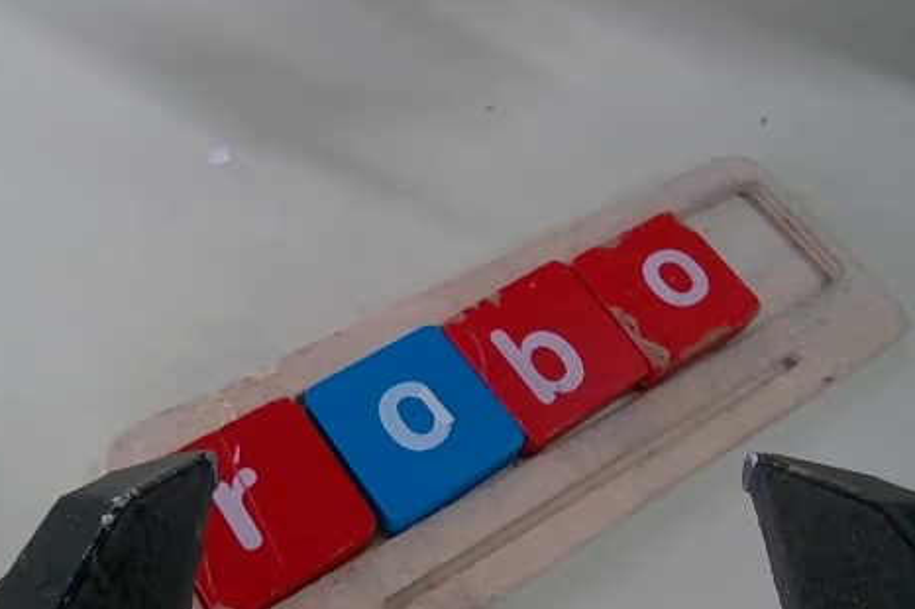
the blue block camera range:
14.6 cm.
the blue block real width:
3.2 cm.
